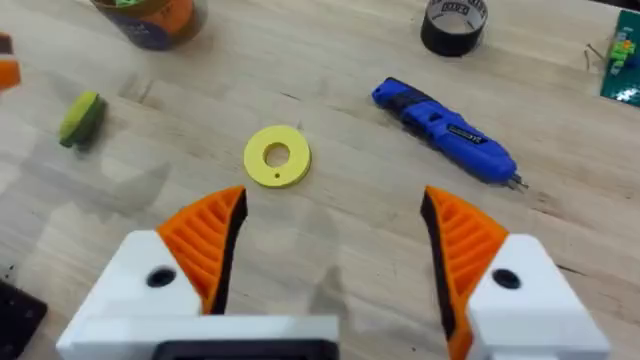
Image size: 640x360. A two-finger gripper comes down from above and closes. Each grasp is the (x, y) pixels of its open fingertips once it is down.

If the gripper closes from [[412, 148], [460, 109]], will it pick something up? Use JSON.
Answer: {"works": true}

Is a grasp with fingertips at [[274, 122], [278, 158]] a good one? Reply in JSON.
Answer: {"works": true}

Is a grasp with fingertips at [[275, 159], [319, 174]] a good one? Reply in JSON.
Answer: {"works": true}

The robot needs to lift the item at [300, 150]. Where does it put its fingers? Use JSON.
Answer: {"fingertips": [[242, 175], [277, 159]]}

